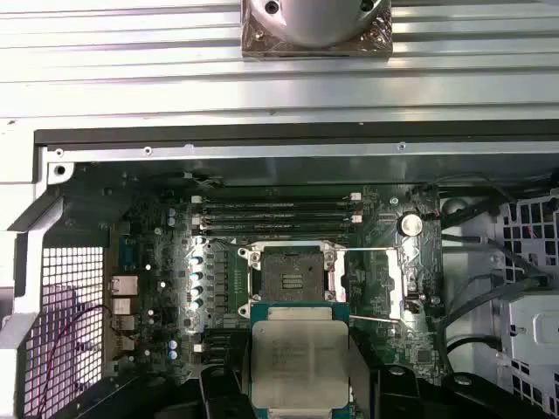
Judging by eye, the cpu cover near (x=396, y=286) is 326mm from the camera.
The spot at pixel (x=212, y=33) is at a depth of 376mm.
The estimated depth of the spot at pixel (x=452, y=400) from the camera is 103mm.
The spot at pixel (x=171, y=151) is at a depth of 189mm.
Between the spot at pixel (x=128, y=331) and the spot at pixel (x=101, y=135), the one more in the foreground is the spot at pixel (x=101, y=135).
Measured in 3D, the distance from the spot at pixel (x=101, y=135) to the cpu cover near (x=396, y=286) is 274mm.
The spot at pixel (x=19, y=83) has a depth from the camera of 370mm.
Relative to the camera, the spot at pixel (x=420, y=35) sits at a depth of 369mm.
